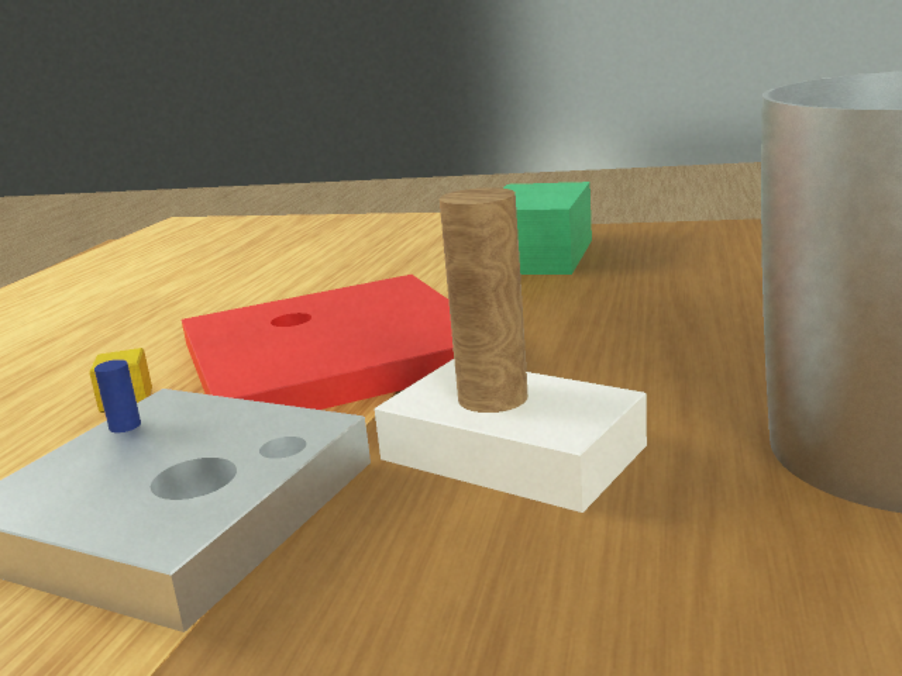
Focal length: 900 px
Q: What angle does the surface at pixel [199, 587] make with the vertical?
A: 0°.
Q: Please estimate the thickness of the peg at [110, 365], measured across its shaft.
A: 11 millimetres.
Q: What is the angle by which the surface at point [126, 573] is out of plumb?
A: 0°.
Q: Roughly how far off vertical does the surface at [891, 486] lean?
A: 5°.
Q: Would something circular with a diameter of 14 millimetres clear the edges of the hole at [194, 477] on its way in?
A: Yes.
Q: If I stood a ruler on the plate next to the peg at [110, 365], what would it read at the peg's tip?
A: 22 millimetres.
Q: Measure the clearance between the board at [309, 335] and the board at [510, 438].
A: 25 millimetres.
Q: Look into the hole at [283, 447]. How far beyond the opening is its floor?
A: 4 millimetres.
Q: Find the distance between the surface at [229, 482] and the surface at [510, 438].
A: 89 millimetres.
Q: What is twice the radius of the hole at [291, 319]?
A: 19 millimetres.
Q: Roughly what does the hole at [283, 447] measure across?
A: 15 millimetres.
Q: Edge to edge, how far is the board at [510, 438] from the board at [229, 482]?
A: 4 millimetres.
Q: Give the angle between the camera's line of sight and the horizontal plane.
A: 20°.
